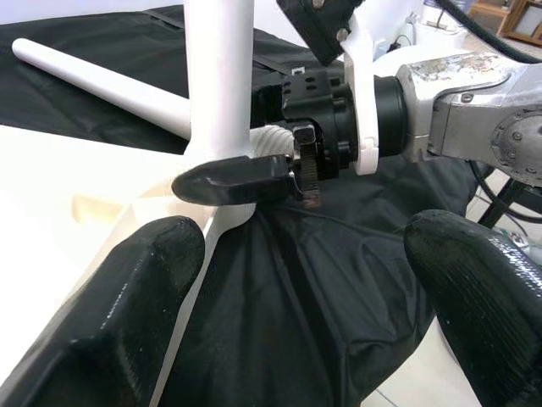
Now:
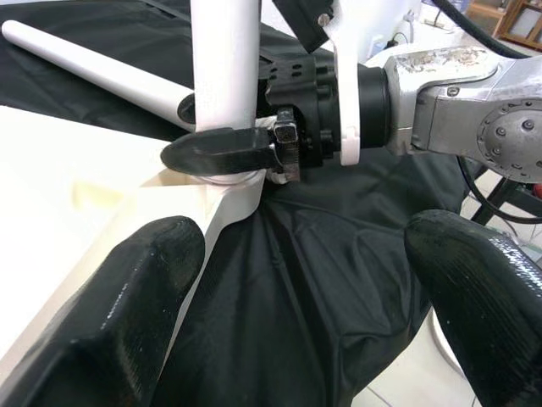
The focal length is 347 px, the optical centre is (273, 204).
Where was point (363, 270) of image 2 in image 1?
[369, 277]
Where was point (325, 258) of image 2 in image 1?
[330, 265]
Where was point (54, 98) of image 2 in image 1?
[63, 113]
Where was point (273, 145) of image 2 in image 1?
moved
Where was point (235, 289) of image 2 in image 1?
[241, 298]
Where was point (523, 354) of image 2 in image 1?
on the gripper
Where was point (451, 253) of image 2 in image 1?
on the gripper
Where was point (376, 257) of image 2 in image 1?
[381, 264]
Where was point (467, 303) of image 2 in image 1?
on the gripper
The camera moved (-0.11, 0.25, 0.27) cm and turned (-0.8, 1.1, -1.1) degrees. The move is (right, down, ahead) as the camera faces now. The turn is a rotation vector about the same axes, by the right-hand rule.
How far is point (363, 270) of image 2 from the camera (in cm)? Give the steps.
In image 1: (369, 277)
Lens distortion: small
With the camera's turn undone = (369, 277) rotated by (0.8, -1.1, 1.1) degrees = (360, 273)
Disparity in x = 360 − 363 = -3 px, too small to triangulate
Depth by eye ≈ 19.1 cm
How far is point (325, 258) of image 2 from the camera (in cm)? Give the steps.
In image 1: (330, 265)
Lens distortion: small
With the camera's turn undone = (330, 265) rotated by (0.8, -1.1, 1.1) degrees = (322, 261)
Disparity in x = 322 − 325 = -3 px, too small to triangulate
Depth by eye ≈ 18.9 cm
